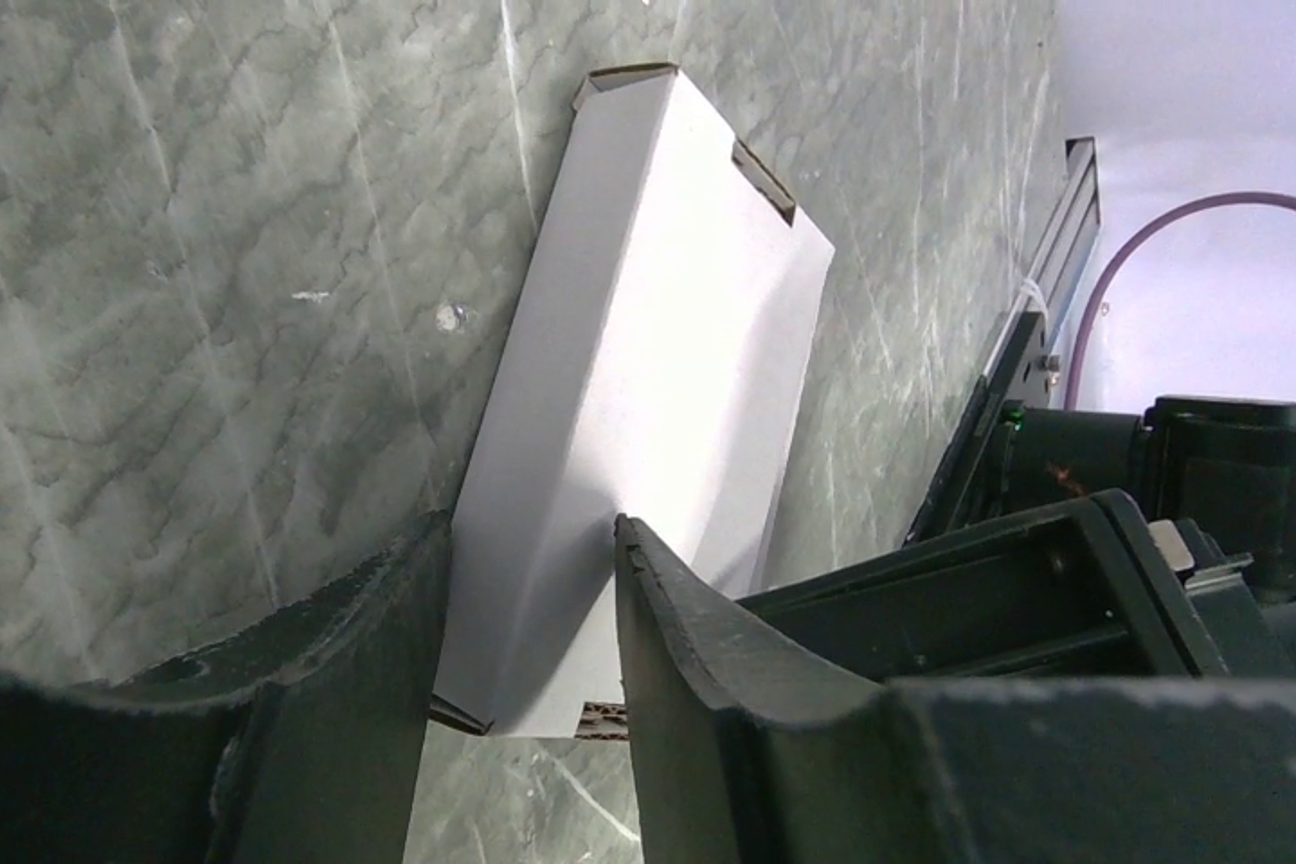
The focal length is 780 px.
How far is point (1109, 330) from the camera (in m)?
0.633
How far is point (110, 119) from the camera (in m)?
0.106
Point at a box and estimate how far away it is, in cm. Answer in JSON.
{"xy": [641, 413], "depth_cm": 15.8}
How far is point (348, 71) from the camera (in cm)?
13.1
